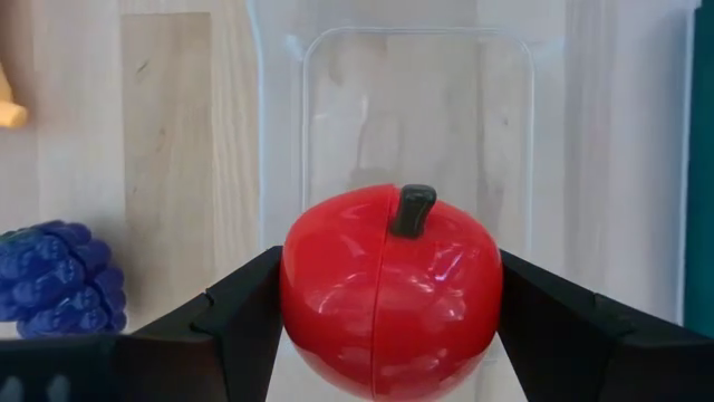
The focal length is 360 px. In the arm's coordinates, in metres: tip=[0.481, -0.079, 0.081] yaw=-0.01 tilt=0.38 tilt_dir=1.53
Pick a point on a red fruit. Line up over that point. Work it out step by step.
Red fruit: at (393, 274)
Going straight down, the gripper lands at: (393, 267)
Gap right in the picture ≈ -0.002 m
Gap up in the picture ≈ 0.003 m
Picture right, in the arm's axes = (cos(yaw), sin(yaw)) = (cos(-0.01), sin(-0.01)) = (1.000, -0.010)
Picture up, in the arm's axes = (-sin(yaw), cos(yaw)) = (0.010, 1.000)
Move = gap right * picture right + gap up * picture up = -0.002 * (1.000, -0.010) + 0.003 * (0.010, 1.000) = (-0.002, 0.003) m
Goal = tip + move = (0.481, -0.079) + (-0.002, 0.003) = (0.479, -0.076) m
Distance to move = sqrt((-0.002)^2 + 0.003^2) = 0.004 m
Lined up to begin with (within 0.02 m)? 0.004 < 0.02, so yes
